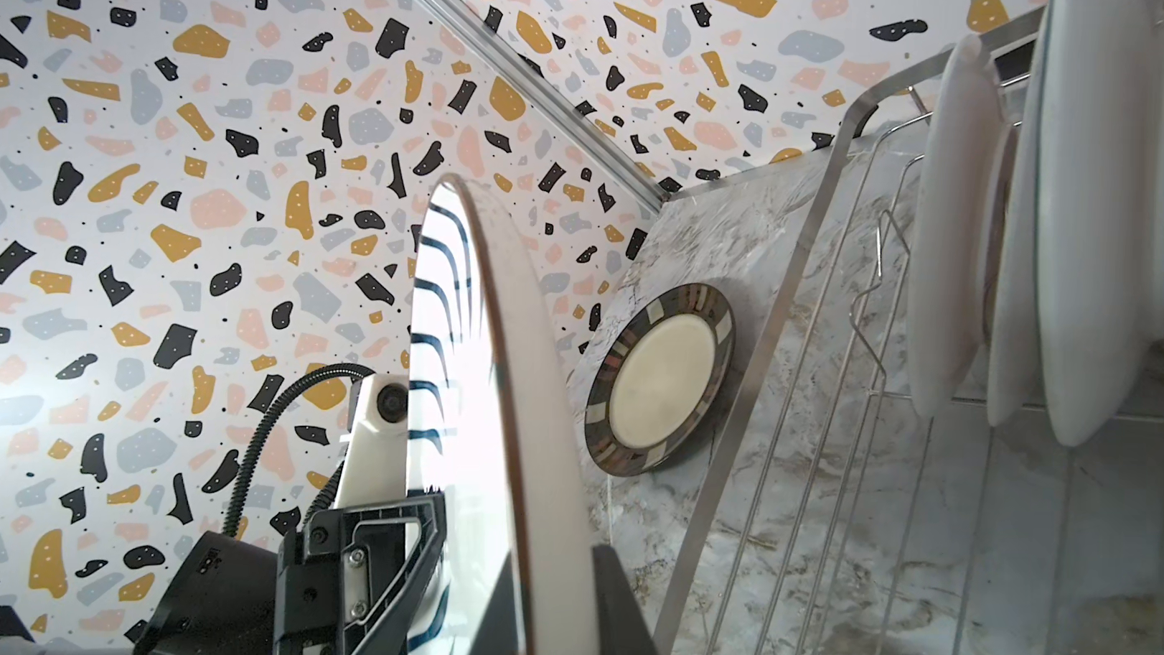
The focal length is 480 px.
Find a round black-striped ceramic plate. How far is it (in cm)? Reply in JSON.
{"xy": [694, 297], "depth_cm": 55.4}
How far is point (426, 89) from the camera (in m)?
0.745
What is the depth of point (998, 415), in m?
0.202
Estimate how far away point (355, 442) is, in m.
0.274
